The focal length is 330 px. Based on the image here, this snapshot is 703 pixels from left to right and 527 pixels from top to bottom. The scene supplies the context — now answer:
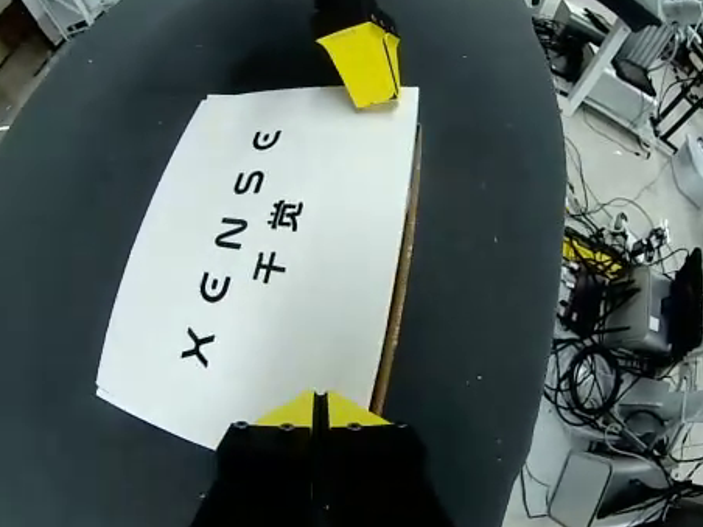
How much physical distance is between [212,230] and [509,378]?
0.182m

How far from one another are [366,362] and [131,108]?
0.305 meters

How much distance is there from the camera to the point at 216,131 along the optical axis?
0.169 m

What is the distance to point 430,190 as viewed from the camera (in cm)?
20.5

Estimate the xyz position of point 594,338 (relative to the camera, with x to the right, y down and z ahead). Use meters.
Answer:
(0.769, 0.222, 0.802)

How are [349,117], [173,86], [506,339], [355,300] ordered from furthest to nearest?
[173,86] → [506,339] → [349,117] → [355,300]

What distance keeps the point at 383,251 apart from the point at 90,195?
0.246 m

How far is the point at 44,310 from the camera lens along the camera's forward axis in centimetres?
17.5

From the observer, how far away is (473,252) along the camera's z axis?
19.3cm

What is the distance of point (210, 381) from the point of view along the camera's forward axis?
0.114 m

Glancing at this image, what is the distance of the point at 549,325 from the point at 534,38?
1.090 ft

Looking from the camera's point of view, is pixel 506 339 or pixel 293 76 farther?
pixel 293 76

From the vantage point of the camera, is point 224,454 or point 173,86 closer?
point 224,454

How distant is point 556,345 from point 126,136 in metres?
1.049

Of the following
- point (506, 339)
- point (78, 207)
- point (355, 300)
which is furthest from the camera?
point (78, 207)

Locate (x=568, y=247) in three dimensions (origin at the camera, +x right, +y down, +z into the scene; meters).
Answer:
(0.754, -0.059, 0.958)

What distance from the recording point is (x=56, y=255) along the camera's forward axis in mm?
189

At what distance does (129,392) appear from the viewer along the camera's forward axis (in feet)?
0.415

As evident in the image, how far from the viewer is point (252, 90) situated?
231 mm

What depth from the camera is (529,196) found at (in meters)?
0.207

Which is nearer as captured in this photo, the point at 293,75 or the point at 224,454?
the point at 224,454

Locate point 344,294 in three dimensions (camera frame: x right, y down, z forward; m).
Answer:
(-0.002, 0.011, 0.119)

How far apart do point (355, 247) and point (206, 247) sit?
6.9cm
